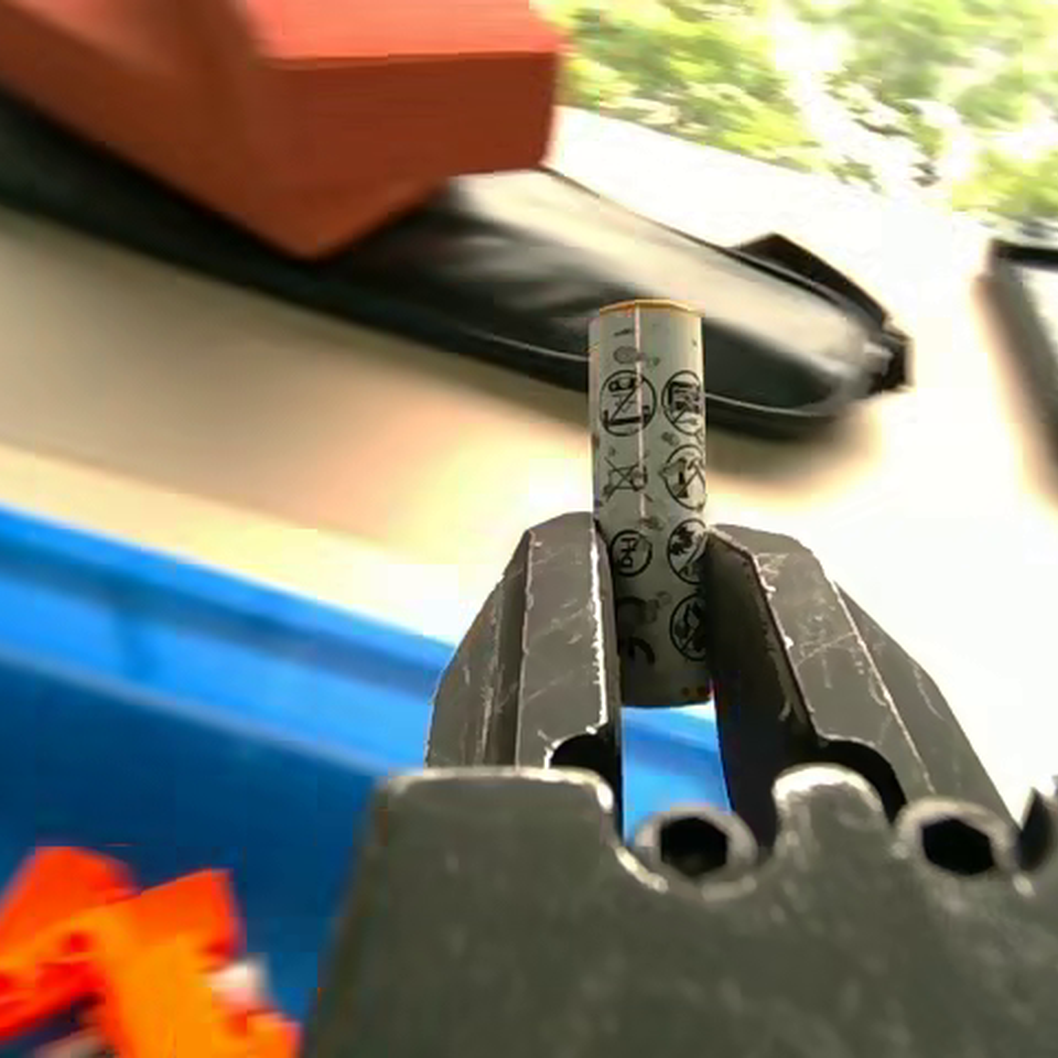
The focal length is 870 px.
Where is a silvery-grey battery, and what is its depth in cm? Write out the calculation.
Pixel: (649, 444)
Edges: (644, 300), (653, 704)
Size in the image = sqrt((653 - 644)^2 + (704 - 300)^2) = 404 px
Real size ≈ 4.7 cm
Distance from the camera = focal length * real size / size in the image = 870 * 4.7 / 404 = 10.1 cm
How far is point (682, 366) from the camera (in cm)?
10.2
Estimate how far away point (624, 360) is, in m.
0.10
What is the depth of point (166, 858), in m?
0.20
